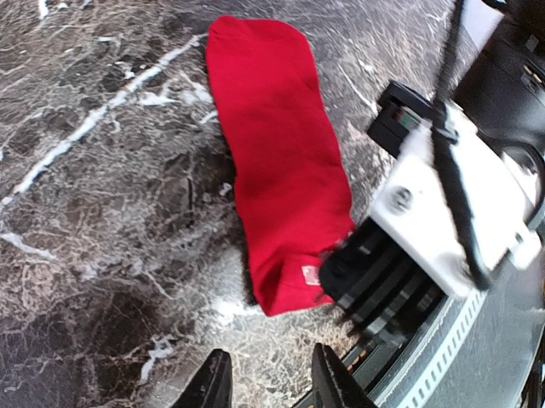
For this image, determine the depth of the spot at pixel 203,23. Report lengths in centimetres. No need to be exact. 17
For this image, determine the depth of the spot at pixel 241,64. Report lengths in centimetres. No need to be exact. 18
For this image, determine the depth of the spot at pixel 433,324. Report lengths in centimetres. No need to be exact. 22
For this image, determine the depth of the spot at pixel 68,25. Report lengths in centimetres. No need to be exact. 13
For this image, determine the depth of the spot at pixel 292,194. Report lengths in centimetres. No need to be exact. 17
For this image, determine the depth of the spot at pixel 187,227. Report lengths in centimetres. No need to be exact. 15
